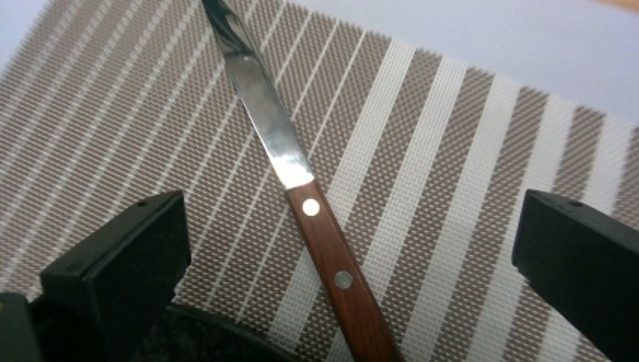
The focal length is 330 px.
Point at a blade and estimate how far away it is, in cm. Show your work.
Location: (269, 116)
Endpoints: (241, 98), (271, 84)
Size in pixels = √((271 - 241)² + (98 - 84)²) = 33 px
True size ≈ 1.4 cm
Depth = focal length × true size / size in pixels = 330 × 1.4 / 33 = 14.0 cm
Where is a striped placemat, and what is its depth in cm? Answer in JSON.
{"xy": [433, 138], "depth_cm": 13.1}
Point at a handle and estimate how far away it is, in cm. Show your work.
Location: (362, 323)
Endpoints: (324, 284), (359, 268)
Size in pixels = √((359 - 324)² + (284 - 268)²) = 38 px
True size ≈ 1.3 cm
Depth = focal length × true size / size in pixels = 330 × 1.3 / 38 = 11.3 cm
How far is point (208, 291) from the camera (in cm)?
12.2
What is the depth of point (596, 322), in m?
0.068
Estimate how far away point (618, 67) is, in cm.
13.6
